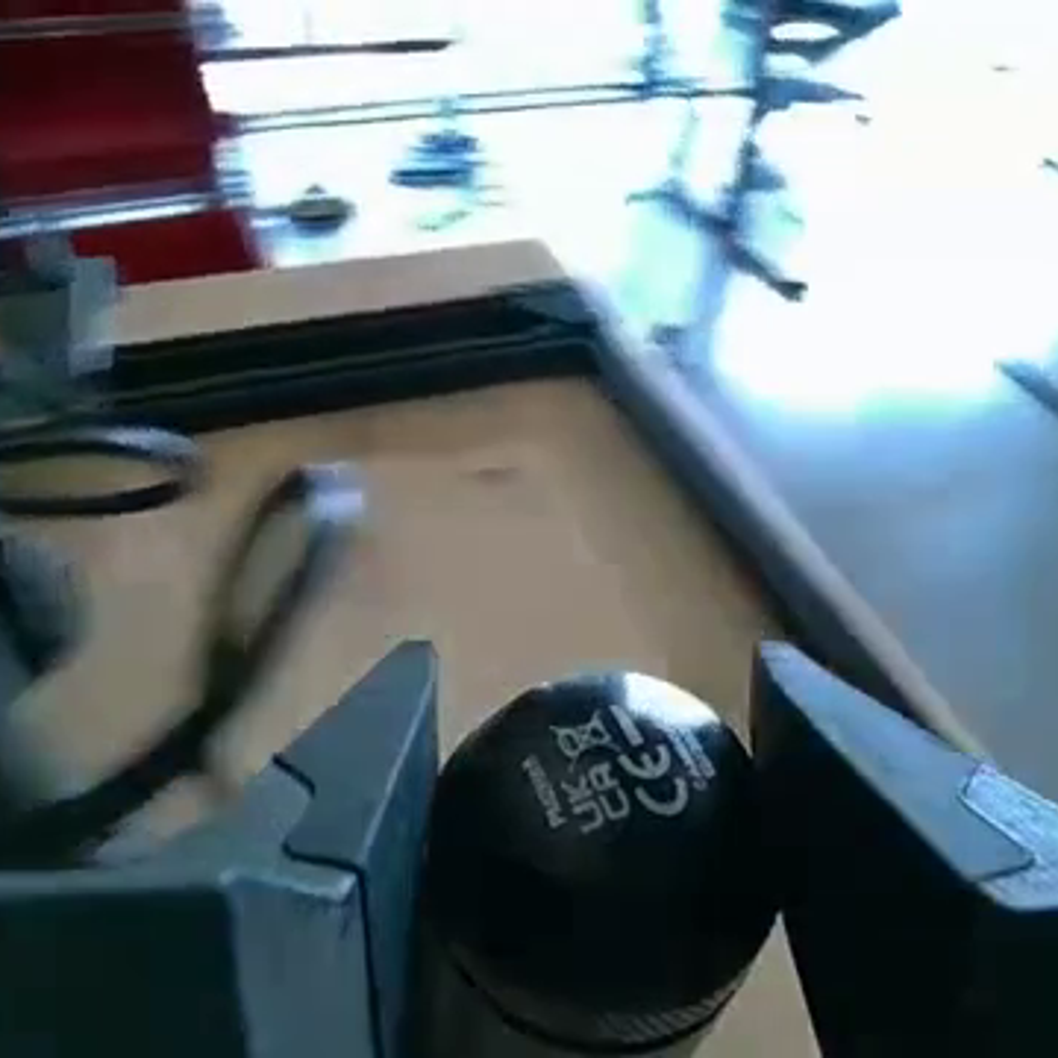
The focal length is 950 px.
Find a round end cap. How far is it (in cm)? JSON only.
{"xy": [601, 809], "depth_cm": 8.2}
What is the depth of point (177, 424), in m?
0.43
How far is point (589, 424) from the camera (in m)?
0.45
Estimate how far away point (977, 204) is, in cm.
247.5
